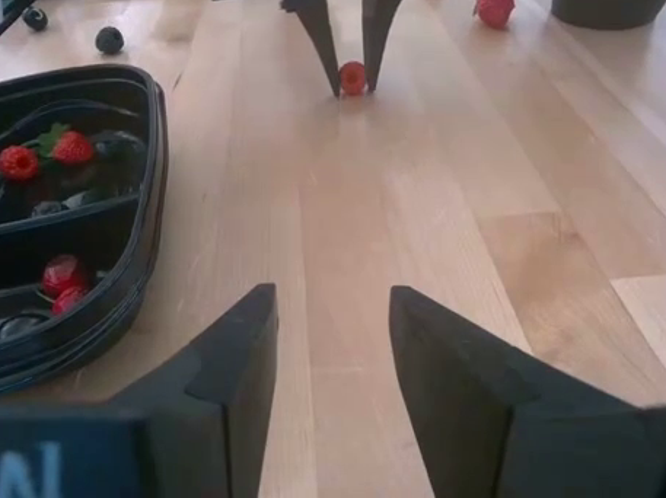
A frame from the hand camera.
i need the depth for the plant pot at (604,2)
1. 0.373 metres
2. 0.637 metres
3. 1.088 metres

1

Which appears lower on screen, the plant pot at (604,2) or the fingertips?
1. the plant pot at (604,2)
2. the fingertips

2

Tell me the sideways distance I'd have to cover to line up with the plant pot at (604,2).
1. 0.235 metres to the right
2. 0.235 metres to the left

1

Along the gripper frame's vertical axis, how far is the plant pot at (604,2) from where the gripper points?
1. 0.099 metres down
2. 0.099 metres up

2

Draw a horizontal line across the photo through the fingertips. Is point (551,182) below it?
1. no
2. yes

1

